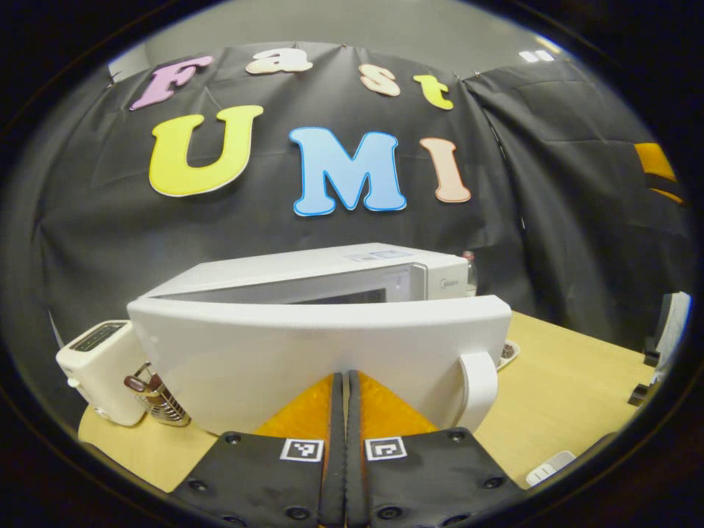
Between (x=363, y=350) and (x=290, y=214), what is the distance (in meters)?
0.53

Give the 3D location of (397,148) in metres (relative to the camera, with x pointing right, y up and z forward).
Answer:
(0.160, 0.455, 0.713)

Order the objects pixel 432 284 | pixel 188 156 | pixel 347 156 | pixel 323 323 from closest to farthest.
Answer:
pixel 323 323 → pixel 432 284 → pixel 188 156 → pixel 347 156

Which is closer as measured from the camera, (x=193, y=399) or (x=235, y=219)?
(x=193, y=399)

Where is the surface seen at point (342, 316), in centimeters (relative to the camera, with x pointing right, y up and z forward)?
(-0.5, -3.7, 14.1)

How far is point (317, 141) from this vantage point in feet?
2.00

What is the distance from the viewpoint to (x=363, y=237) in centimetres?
67.3

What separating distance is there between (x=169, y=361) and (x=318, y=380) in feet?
0.44

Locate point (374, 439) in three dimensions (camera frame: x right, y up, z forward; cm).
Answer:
(1.0, -7.6, 6.6)

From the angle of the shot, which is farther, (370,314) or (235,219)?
(235,219)

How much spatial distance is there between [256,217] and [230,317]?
49.3 centimetres

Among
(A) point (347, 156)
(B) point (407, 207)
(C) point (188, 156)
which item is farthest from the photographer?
(B) point (407, 207)

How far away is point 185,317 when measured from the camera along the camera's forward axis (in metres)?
0.13

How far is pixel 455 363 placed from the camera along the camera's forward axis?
0.14 m

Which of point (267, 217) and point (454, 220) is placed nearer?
point (267, 217)

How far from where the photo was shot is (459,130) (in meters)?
0.84

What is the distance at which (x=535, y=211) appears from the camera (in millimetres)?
800

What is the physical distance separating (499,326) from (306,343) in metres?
0.14

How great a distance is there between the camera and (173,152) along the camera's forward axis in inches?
17.05

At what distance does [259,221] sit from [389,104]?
2.333ft

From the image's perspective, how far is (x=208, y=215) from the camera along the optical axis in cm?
50.7

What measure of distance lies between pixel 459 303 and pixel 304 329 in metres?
0.11

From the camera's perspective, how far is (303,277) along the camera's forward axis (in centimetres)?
23.5
